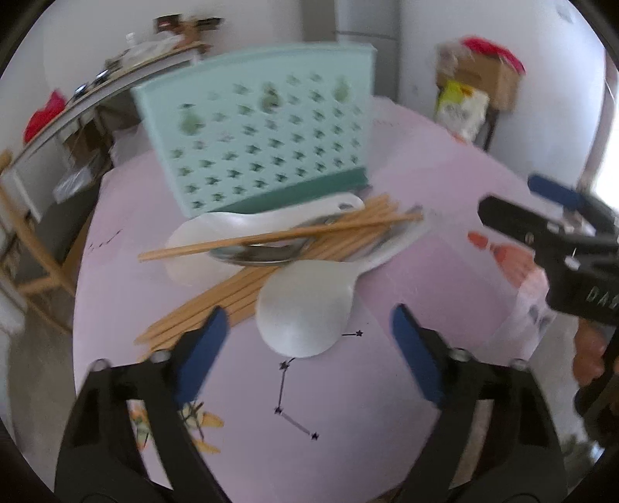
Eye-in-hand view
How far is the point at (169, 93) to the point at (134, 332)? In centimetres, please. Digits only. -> 17.4
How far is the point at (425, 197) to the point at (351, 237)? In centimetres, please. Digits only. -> 10.9
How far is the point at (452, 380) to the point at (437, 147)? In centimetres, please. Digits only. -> 36.1
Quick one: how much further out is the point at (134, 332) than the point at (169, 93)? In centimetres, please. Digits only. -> 2.3
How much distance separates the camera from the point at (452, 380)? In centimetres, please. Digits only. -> 5.8
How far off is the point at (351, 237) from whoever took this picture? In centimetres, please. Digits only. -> 18.1
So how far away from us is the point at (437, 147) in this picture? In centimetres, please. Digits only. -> 31.5
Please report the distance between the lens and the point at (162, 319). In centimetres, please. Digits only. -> 14.2
